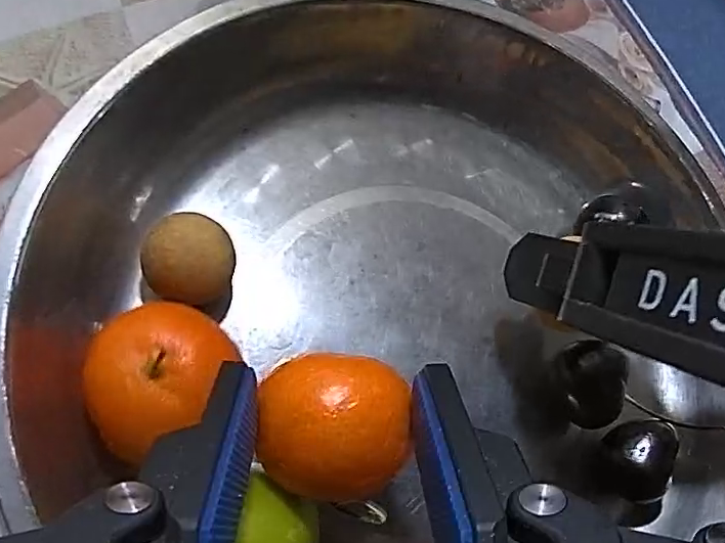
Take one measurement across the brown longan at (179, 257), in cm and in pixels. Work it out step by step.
Physical size ≈ 2.5 cm
Edges: (142, 245), (233, 275)
Apparent size = √((233 - 142)² + (275 - 245)²) = 96 px
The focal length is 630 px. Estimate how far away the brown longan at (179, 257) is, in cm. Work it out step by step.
Depth = focal length · physical size / apparent size = 630 · 2.5 / 96 = 16.4 cm
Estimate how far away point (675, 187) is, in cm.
20.0
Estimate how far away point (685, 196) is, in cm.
19.7
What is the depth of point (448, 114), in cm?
21.7
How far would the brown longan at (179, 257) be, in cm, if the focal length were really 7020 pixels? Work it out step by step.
Depth = focal length · physical size / apparent size = 7020 · 2.5 / 96 = 182.8 cm
